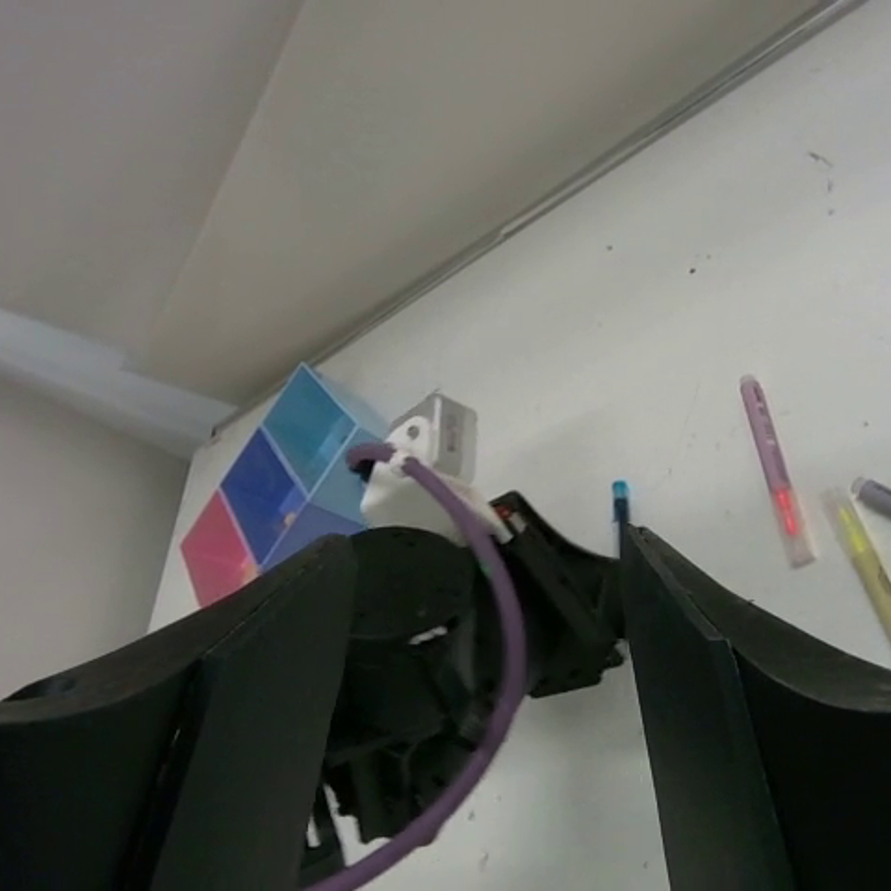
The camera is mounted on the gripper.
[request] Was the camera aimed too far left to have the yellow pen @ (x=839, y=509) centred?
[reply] Yes.
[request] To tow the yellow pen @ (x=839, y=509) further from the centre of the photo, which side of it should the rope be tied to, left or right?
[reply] Right.
